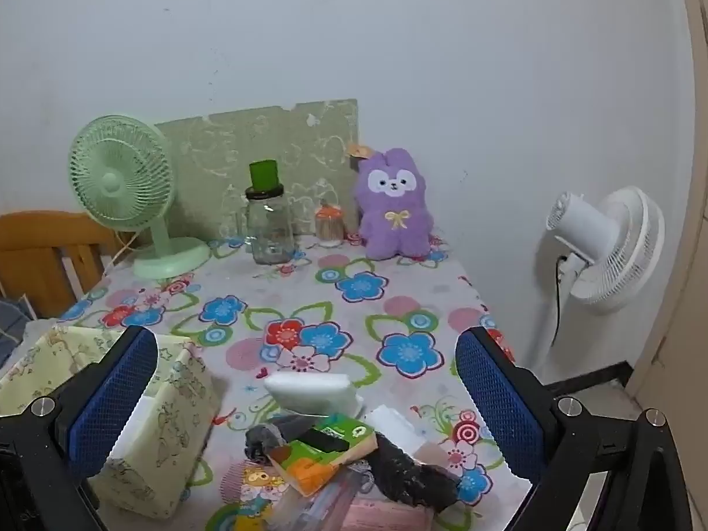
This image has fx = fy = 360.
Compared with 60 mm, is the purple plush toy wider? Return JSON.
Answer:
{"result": true}
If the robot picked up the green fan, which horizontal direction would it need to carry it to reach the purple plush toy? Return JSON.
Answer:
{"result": "right"}
